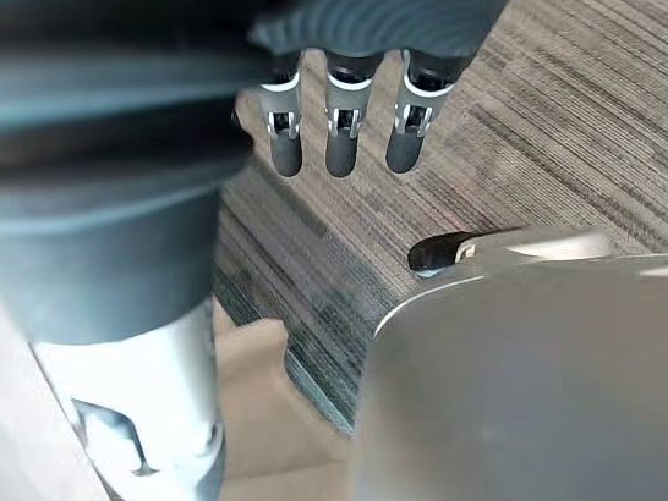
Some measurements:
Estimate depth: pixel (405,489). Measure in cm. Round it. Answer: Its depth is about 11 cm.
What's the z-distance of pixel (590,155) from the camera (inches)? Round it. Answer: Its depth is about 21 in.
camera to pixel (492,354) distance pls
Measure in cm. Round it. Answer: Approximately 14 cm.
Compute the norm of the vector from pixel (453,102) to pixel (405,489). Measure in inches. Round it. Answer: They're about 24 in apart.
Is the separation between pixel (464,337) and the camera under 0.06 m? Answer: no
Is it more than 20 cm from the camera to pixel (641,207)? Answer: yes
